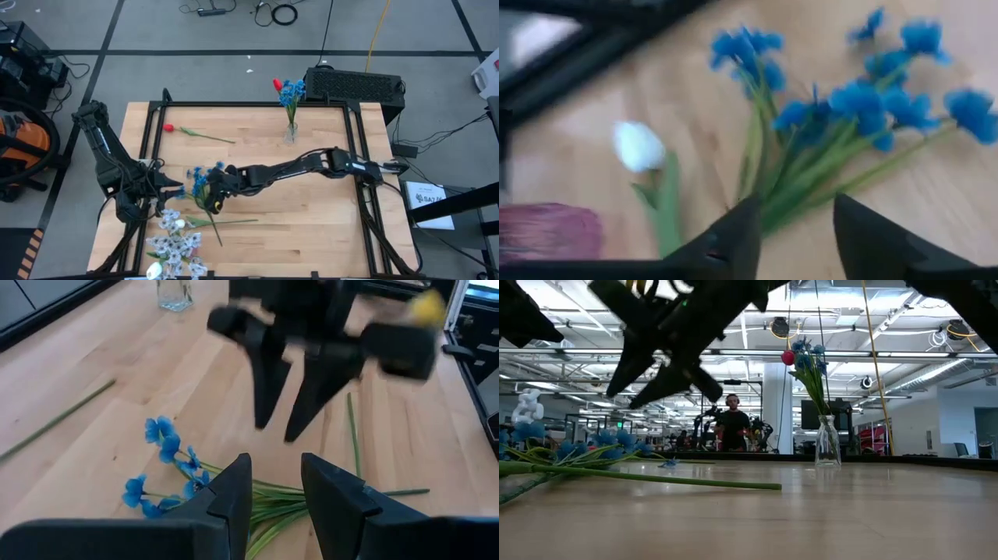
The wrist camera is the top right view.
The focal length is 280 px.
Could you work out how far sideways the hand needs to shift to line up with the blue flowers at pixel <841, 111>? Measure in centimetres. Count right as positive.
3.0
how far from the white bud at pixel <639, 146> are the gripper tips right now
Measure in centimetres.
16.0
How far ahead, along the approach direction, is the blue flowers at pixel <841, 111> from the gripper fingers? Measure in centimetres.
6.7
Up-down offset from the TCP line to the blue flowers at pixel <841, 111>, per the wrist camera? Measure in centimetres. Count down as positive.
-2.2
